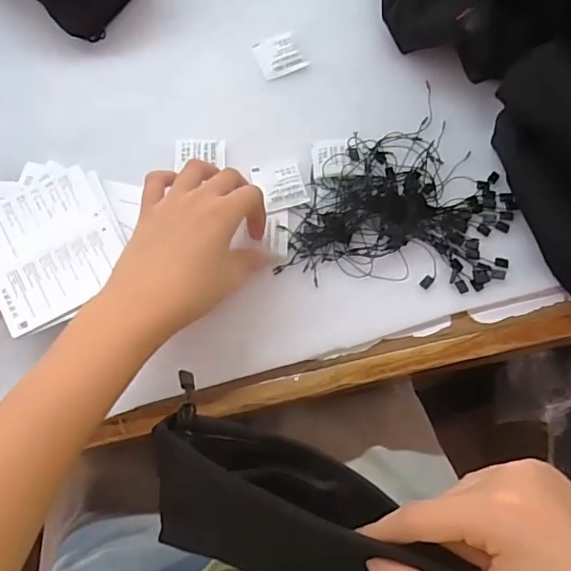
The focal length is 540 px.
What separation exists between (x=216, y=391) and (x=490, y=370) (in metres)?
0.441

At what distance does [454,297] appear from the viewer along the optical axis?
1.336 ft

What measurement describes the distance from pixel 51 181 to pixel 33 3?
18.9 centimetres

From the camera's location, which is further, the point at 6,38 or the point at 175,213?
the point at 6,38

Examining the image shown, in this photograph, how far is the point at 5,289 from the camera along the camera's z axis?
1.187ft

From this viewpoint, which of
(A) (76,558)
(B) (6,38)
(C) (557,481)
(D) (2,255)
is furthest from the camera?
(B) (6,38)

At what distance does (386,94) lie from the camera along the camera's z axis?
1.515 feet

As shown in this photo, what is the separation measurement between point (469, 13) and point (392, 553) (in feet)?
1.263

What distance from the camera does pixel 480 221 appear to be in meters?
0.425

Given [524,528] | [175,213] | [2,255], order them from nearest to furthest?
1. [524,528]
2. [175,213]
3. [2,255]

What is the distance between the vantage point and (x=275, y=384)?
0.387 m

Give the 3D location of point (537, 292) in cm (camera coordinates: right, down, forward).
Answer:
(19.3, 0.6, 41.2)

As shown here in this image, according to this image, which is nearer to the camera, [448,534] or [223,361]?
[448,534]

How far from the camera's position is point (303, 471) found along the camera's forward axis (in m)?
0.285

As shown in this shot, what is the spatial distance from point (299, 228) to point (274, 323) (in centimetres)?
7.7

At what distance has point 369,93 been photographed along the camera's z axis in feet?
1.515

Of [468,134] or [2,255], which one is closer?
[2,255]

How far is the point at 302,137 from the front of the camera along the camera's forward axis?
1.460ft

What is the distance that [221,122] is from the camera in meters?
0.444

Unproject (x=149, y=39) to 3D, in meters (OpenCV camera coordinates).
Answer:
(-0.118, -0.213, 0.465)

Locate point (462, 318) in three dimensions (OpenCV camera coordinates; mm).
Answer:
(135, 25, 409)

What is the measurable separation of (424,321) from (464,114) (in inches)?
7.28

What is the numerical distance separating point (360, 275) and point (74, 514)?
304 mm
